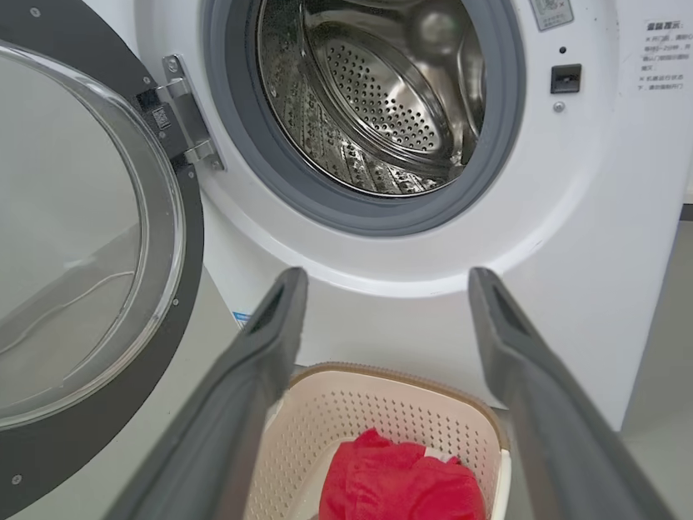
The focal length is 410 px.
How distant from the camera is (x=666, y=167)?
306 millimetres

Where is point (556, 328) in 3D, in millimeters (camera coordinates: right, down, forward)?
(239, 79, 451)

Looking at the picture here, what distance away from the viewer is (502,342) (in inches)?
3.34

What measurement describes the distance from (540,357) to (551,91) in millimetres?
322

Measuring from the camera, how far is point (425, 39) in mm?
696

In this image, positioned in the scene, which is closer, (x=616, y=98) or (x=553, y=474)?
(x=553, y=474)

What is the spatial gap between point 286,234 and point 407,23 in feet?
1.417

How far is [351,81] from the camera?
2.551 feet

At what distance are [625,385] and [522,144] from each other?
0.322 m

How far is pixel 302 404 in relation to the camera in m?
0.578

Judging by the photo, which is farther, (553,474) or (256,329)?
(256,329)

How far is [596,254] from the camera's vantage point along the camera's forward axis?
376mm

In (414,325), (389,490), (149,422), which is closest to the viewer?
(389,490)

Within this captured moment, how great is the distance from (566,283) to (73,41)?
0.541 metres

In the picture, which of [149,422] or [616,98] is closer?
[616,98]

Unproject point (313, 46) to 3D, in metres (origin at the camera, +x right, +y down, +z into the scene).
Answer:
(-0.062, -0.399, 0.768)

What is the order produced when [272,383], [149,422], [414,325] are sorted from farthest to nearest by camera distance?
[149,422] → [414,325] → [272,383]

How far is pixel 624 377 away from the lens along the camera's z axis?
1.488 feet

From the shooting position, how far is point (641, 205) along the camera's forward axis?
33.2 centimetres

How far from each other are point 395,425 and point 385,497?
0.120m

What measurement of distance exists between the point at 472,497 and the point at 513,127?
0.424 meters

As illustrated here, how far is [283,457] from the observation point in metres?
0.553

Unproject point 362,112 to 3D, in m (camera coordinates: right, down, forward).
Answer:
(0.030, -0.288, 0.799)
